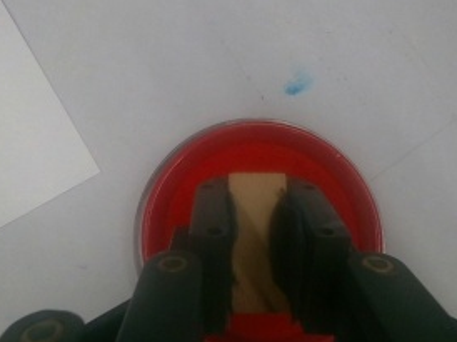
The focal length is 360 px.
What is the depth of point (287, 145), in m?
0.121
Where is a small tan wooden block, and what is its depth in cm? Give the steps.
Position in the image: (257, 189)
Edges: (257, 173), (259, 312)
Span in pixels = √((259 - 257)² + (312 - 173)²) = 139 px
Physical span ≈ 3.5 cm
Depth = focal length × physical span / span in pixels = 360 × 3.5 / 139 = 9.1 cm
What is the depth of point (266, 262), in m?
0.094
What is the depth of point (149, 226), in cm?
11.0
